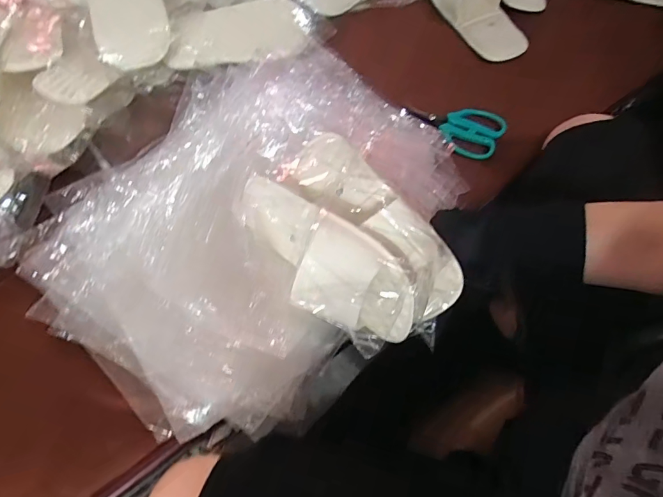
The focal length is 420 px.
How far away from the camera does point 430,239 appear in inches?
17.09

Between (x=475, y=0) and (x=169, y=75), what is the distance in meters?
0.539

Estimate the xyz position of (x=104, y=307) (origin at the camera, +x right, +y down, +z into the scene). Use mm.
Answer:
(-253, 66, 493)

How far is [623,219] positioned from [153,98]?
26.52 inches

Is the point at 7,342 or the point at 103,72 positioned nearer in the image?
the point at 7,342

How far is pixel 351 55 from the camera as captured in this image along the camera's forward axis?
74.0cm

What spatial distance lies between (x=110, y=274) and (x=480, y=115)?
1.746 ft

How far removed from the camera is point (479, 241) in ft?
1.522

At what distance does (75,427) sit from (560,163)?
0.830 m

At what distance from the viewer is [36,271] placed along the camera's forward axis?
0.494 meters

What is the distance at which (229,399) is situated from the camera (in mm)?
437

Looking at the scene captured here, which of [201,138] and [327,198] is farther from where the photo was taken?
[201,138]

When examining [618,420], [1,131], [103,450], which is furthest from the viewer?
[1,131]

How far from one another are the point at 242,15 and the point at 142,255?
0.410 meters

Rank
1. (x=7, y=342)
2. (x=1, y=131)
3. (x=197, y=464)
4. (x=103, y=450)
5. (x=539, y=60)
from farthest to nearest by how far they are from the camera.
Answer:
(x=539, y=60) > (x=1, y=131) > (x=7, y=342) > (x=103, y=450) > (x=197, y=464)

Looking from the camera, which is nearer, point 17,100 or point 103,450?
point 103,450

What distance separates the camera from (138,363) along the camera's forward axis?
0.475 m

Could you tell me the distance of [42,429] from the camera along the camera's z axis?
0.460 meters

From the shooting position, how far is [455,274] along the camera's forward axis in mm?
454

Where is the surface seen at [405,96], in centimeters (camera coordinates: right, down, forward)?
(14.3, -29.0, 80.2)

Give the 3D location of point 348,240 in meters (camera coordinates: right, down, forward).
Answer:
(0.018, -0.008, 0.422)

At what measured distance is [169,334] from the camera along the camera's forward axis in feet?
1.577

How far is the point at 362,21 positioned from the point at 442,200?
1.210 feet
